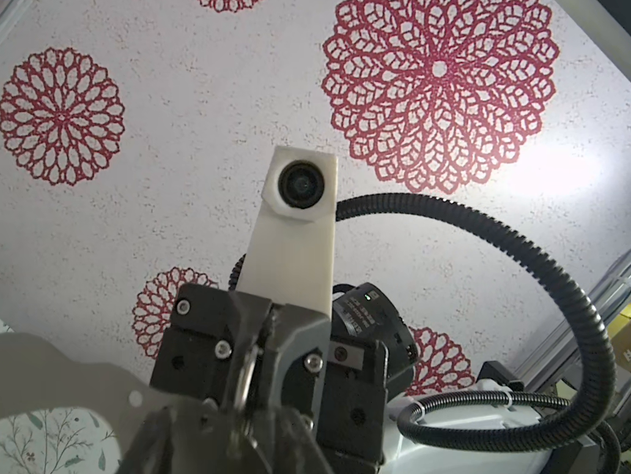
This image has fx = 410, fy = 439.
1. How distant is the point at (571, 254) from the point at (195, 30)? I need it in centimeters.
72.1 cm or so.
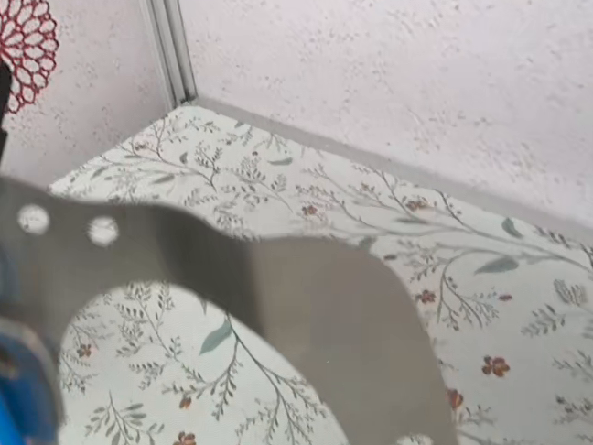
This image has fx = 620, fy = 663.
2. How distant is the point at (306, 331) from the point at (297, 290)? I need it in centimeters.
0.6 cm or so.
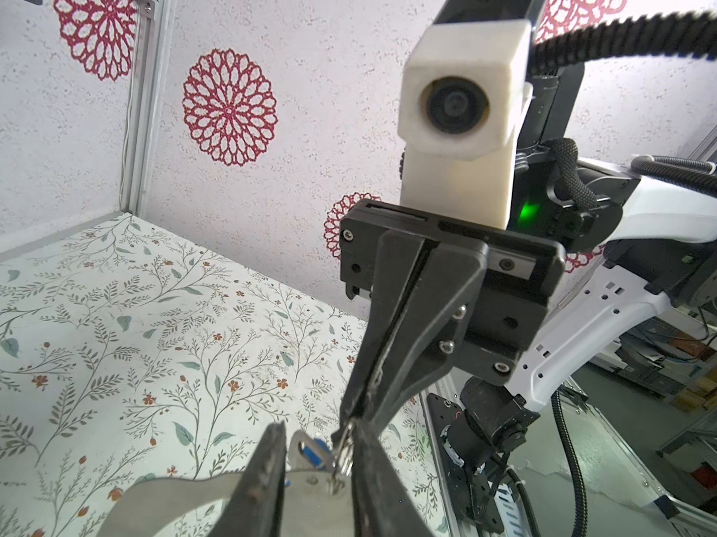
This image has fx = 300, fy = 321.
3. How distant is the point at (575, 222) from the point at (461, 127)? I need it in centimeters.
16.3 cm or so.
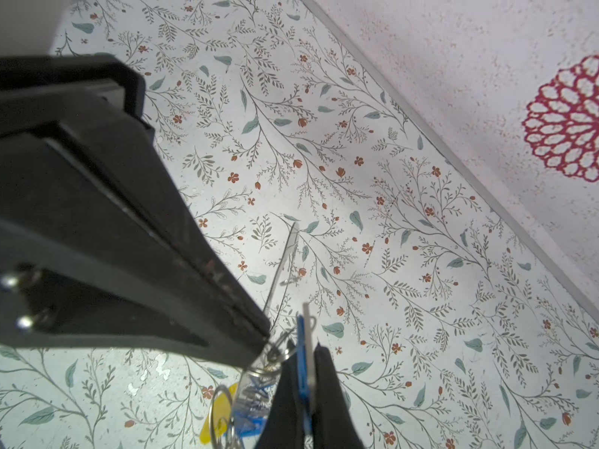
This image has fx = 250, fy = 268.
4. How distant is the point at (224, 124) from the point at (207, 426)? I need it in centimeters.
40.2 cm or so.
